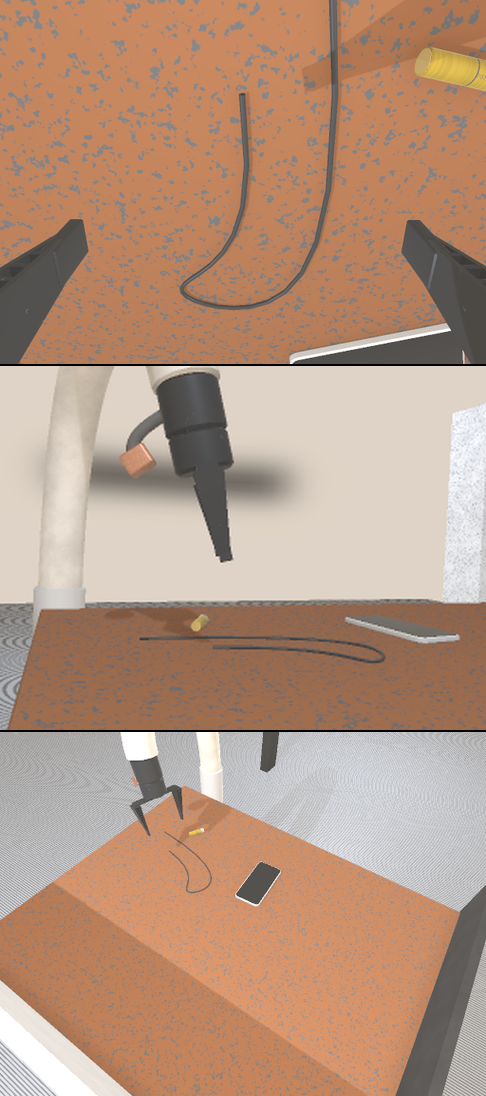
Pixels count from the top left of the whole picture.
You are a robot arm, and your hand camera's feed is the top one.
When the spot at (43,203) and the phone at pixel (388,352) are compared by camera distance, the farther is the phone at pixel (388,352).
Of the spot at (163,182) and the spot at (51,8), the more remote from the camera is the spot at (163,182).
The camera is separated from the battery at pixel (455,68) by 182 millimetres.
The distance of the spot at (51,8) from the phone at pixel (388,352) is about 372 millimetres.
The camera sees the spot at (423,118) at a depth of 214 millimetres.
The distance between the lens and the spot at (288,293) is 308 millimetres.
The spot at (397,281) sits 299 millimetres from the camera.
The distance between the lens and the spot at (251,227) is 263 millimetres.
